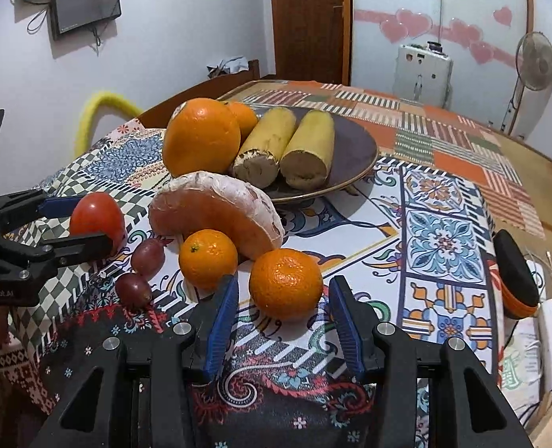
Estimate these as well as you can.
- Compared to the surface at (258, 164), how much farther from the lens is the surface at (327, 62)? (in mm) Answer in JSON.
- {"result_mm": 2000}
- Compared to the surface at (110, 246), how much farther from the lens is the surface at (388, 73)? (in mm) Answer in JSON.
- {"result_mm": 1406}
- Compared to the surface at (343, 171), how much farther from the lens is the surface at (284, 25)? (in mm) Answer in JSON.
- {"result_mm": 1857}
